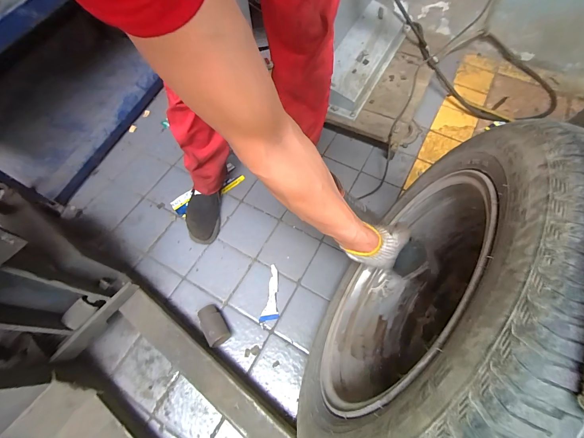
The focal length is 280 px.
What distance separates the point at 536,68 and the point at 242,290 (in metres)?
1.533

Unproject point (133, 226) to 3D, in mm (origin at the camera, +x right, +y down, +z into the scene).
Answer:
(-523, 25, 910)

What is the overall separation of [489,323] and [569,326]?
44mm

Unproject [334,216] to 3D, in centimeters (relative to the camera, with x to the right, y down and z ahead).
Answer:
(6.1, -0.3, 39.8)

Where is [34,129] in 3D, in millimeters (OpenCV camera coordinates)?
(-945, -328, 1012)

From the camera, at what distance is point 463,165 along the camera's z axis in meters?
0.448

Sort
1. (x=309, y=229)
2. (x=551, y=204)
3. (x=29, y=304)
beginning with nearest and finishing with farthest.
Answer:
(x=551, y=204), (x=29, y=304), (x=309, y=229)

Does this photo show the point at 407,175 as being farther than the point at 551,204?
Yes

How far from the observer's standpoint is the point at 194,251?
86.6 centimetres

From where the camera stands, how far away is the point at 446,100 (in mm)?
1142

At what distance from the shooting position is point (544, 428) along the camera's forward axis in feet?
0.569

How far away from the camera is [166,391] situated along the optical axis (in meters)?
0.696

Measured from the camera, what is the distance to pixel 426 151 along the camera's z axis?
103.2 cm

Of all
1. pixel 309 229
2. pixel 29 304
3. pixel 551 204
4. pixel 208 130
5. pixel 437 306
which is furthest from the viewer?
pixel 309 229

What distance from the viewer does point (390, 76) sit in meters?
1.086

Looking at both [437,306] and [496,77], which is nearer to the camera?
[437,306]

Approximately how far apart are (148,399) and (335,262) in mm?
604

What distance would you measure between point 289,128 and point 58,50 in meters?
1.426

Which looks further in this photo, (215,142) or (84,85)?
(84,85)

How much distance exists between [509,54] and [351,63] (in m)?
0.790

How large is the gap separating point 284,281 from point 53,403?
0.571 meters

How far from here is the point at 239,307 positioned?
79.0 centimetres

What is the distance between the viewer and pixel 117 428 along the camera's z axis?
1.969ft
